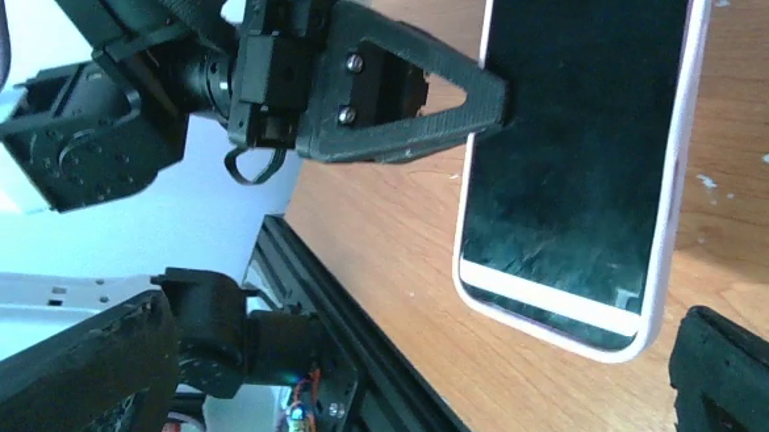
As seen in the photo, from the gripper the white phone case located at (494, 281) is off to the right.
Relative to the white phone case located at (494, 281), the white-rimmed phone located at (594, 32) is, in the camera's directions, 2.9 centimeters to the right, 8.5 centimeters up and 2.0 centimeters back.
